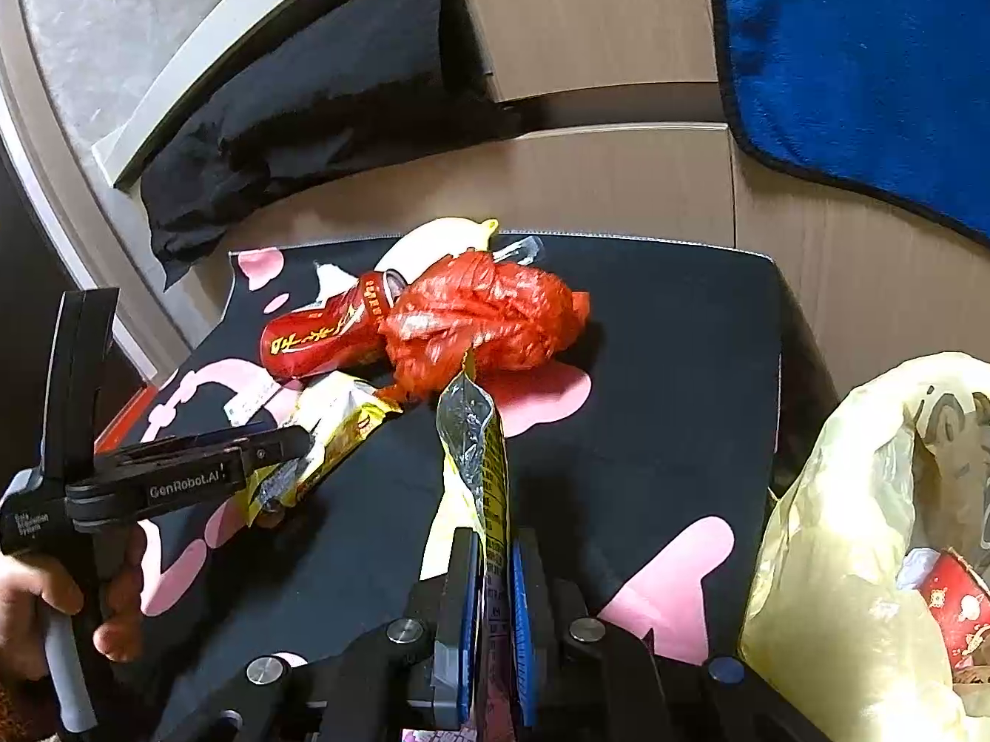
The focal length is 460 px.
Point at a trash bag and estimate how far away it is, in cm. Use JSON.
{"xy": [513, 313], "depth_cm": 20.6}
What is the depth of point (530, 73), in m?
0.239
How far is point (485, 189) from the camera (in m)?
0.332
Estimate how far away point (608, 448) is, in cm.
20.0
